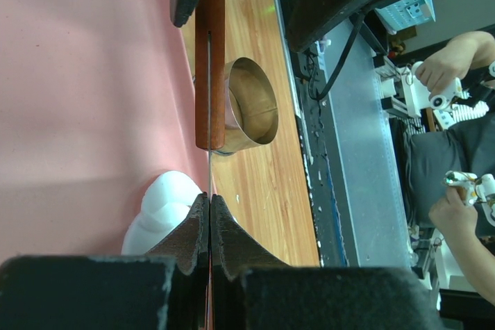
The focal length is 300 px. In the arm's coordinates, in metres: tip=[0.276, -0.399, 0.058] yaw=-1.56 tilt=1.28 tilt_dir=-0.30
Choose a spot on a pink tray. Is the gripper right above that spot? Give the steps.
Pink tray: pixel (53, 87)
Going straight down, the gripper lands at: (160, 207)
Error right in the picture ≈ -0.066 m
Error up in the picture ≈ 0.053 m
Picture right, in the arm's axes = (cos(yaw), sin(yaw)) = (cos(-1.56), sin(-1.56)) = (0.011, -1.000)
Picture up, in the arm's axes = (-sin(yaw), cos(yaw)) = (1.000, 0.011)
Move = error right · picture right + error up · picture up = -0.066 · (0.011, -1.000) + 0.053 · (1.000, 0.011) = (0.052, 0.067) m
New position = tip + move = (0.276, -0.399) + (0.052, 0.067) = (0.328, -0.332) m
Distance to move = √(0.052² + 0.067²) = 0.085 m
Lined up (within 0.02 m)? 0.085 ≥ 0.02, so no
